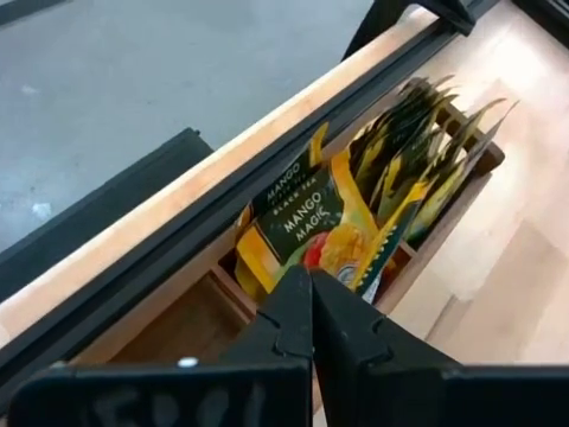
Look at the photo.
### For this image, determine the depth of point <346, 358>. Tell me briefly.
In this image, the depth of point <346, 358> is roughly 6.8 cm.

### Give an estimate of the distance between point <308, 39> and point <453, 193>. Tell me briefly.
Taking depth into account, point <308, 39> and point <453, 193> are 142.5 cm apart.

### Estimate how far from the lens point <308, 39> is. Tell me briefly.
Point <308, 39> appears at a camera distance of 146.6 cm.

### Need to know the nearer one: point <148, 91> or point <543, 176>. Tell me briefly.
Between point <148, 91> and point <543, 176>, the lens is nearest to point <543, 176>.

